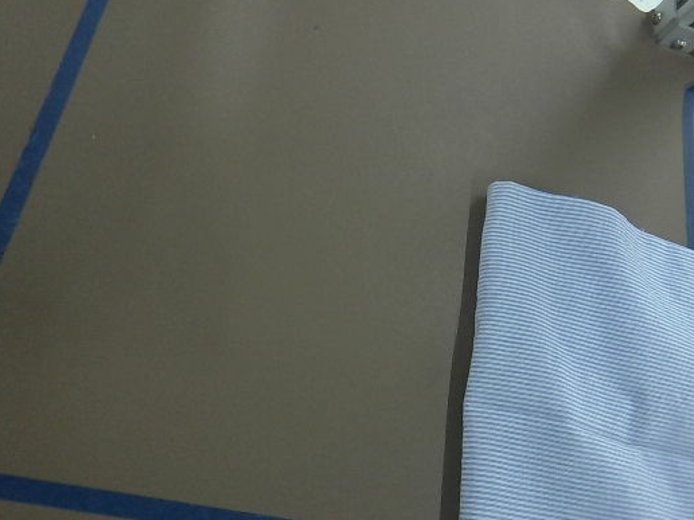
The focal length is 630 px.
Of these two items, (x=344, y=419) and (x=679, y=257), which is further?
(x=679, y=257)

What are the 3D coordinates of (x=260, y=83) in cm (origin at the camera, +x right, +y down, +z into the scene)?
(-4.9, -10.1, 36.0)

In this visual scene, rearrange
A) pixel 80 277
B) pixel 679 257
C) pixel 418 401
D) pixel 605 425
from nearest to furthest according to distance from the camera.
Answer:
pixel 80 277
pixel 418 401
pixel 605 425
pixel 679 257

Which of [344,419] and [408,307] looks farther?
[408,307]

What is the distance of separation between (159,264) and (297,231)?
72 millimetres

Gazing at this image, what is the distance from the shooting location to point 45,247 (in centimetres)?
29.9

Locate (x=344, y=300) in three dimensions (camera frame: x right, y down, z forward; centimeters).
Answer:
(-0.1, 2.1, 33.0)

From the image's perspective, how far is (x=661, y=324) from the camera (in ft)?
1.24

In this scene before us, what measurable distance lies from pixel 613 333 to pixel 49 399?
0.30 metres

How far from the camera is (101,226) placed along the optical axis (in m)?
0.31

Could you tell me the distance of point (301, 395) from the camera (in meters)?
0.31

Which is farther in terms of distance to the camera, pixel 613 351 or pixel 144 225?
pixel 613 351

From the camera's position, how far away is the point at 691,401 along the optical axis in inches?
14.30

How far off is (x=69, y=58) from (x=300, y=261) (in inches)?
6.34

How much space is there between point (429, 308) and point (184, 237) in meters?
0.14

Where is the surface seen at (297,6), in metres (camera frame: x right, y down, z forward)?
(-0.030, -0.156, 0.386)

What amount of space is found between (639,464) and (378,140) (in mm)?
236

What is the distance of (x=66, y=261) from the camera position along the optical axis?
11.77 inches

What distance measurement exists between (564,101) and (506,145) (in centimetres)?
6.4

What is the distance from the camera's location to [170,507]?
27.6cm

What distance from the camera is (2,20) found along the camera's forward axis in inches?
13.03

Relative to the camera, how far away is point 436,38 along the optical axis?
1.338ft

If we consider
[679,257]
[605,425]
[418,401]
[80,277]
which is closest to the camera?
[80,277]
